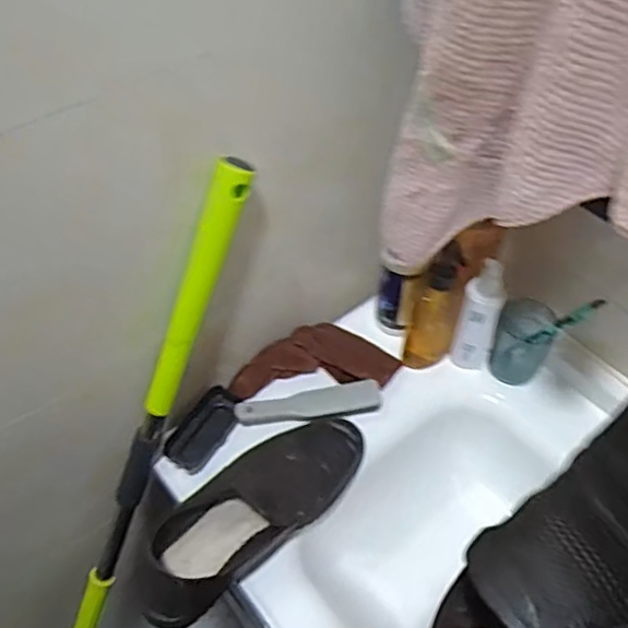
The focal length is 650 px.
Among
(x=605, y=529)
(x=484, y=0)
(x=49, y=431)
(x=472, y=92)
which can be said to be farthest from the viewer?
(x=49, y=431)

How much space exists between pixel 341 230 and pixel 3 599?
0.674 m

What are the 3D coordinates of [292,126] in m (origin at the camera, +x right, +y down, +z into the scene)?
(-0.026, -0.222, 0.763)

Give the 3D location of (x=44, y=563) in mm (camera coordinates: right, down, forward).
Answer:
(-375, 346, 894)

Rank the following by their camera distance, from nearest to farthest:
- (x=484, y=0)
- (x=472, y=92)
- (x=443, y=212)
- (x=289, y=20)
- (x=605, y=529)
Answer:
(x=605, y=529)
(x=484, y=0)
(x=472, y=92)
(x=443, y=212)
(x=289, y=20)

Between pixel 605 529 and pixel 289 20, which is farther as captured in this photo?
pixel 289 20

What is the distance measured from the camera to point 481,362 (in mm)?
850

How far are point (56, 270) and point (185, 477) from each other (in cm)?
28.5

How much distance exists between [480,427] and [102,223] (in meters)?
0.530

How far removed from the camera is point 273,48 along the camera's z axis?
0.710 m

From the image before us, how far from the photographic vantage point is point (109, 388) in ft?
2.629

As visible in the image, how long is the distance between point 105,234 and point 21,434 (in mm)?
262

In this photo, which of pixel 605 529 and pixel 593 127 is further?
pixel 593 127

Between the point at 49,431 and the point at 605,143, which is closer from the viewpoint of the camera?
the point at 605,143

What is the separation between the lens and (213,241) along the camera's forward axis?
2.006ft

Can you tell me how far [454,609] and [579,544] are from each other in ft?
0.412

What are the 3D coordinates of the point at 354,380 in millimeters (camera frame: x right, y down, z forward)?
(52, 85, 833)

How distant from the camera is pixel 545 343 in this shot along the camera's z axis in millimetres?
802

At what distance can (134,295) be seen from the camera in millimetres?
748

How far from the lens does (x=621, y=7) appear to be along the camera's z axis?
427 millimetres

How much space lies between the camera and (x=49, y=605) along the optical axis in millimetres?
939

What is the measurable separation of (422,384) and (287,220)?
274mm

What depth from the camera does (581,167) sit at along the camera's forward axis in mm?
516
